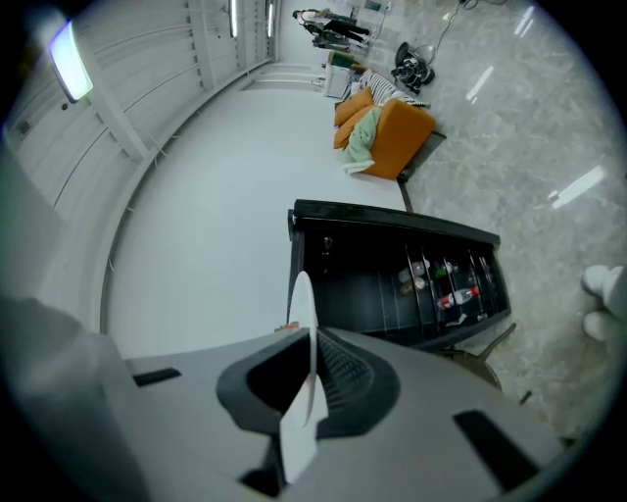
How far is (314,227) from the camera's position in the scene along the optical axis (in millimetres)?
414

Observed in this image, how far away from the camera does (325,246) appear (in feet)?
1.461

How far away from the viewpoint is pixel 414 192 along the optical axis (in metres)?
1.180

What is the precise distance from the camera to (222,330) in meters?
0.724

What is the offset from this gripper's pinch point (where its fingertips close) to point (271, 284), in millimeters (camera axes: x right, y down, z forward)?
(-248, 142, 741)

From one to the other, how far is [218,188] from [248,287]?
826 mm

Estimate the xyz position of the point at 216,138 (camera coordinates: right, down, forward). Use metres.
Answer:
(-1.086, -1.244, 1.210)

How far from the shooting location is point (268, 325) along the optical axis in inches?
30.54

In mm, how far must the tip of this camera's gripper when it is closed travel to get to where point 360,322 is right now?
591

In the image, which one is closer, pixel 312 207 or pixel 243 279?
pixel 312 207

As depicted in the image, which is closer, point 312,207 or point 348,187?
point 312,207

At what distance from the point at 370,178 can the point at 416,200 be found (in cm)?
47.2

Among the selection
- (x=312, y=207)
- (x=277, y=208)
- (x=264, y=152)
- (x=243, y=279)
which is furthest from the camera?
(x=264, y=152)

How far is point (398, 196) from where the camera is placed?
4.018 ft

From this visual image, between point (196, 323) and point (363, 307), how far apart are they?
0.962 metres

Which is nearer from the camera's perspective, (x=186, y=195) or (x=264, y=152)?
(x=186, y=195)

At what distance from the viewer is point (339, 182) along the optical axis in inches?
45.57

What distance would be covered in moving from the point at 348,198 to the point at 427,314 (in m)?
0.946

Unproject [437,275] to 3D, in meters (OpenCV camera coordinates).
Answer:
(0.638, 0.120, 0.639)

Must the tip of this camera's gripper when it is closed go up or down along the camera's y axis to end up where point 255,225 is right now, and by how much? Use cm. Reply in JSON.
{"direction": "up", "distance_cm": 23.4}

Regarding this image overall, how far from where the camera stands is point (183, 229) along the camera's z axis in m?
0.866

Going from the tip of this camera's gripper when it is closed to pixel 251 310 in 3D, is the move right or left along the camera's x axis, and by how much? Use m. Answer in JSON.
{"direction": "left", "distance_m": 0.361}

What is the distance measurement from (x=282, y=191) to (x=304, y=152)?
52.9 centimetres

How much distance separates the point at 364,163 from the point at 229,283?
1287 millimetres

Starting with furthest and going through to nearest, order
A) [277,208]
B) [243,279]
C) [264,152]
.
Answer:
[264,152], [277,208], [243,279]

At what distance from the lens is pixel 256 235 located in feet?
3.034

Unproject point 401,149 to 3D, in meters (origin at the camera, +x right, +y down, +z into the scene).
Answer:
(0.682, -0.812, 0.938)
